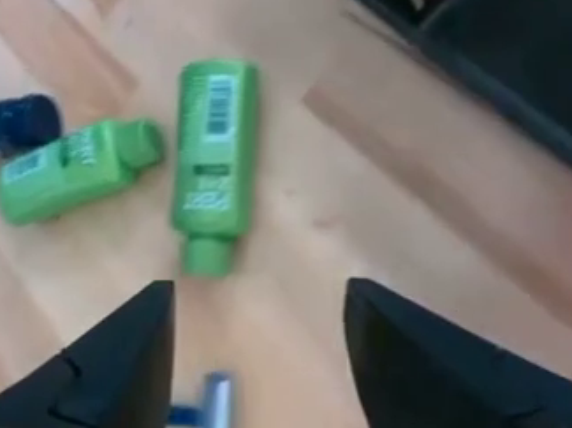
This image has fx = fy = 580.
I need the distance between the fingertips and the green bottle at x=88, y=164. Reply in plain English.
Distance from the fingertips to the green bottle at x=88, y=164: 19.7 cm.
